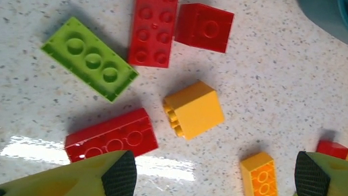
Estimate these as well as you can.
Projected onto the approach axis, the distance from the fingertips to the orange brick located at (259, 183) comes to 13 cm.
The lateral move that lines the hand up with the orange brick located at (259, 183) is 5 cm to the right.
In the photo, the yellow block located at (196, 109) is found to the left of the gripper.
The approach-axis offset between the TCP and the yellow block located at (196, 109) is 11 cm.
